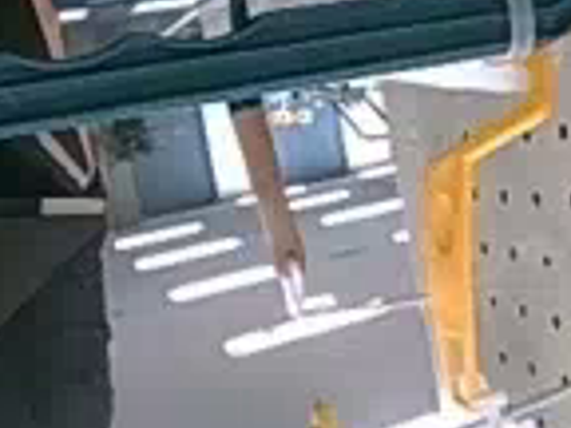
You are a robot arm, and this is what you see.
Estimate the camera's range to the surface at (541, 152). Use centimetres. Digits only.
36.0
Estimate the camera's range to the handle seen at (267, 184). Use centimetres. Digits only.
45.8
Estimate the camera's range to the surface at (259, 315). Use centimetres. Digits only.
447.2
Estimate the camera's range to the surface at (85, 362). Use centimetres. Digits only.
119.9
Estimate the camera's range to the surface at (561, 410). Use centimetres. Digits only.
39.0
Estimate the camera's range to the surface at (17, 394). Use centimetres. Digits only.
115.2
